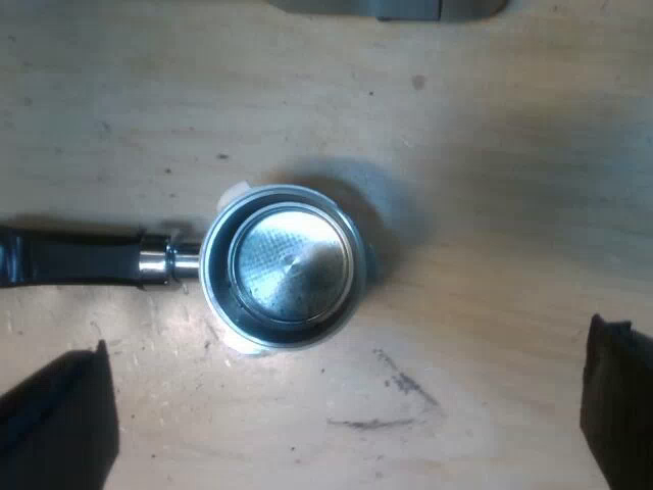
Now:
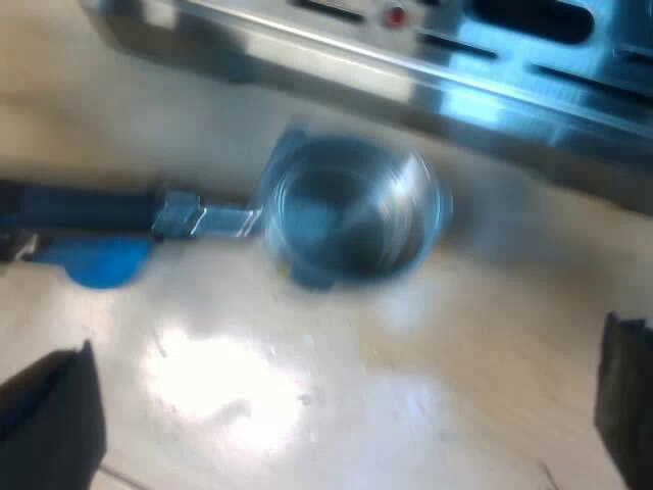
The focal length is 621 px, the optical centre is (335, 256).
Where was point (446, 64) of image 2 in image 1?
out of view
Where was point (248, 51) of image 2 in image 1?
out of view
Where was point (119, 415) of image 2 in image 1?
out of view
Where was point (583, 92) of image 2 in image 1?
out of view
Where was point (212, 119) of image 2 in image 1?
out of view
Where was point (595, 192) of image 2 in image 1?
[332, 0]
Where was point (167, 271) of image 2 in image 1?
out of view
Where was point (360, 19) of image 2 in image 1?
out of view
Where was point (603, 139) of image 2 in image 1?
out of view
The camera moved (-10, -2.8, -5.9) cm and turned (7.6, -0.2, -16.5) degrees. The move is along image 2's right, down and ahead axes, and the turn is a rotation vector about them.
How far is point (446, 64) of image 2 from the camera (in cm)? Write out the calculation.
Same point in image 1: out of view, so can't triangulate
Estimated depth ≈ 27.0 cm
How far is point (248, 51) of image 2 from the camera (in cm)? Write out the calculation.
Same point in image 1: out of view, so can't triangulate
Estimated depth ≈ 29.6 cm
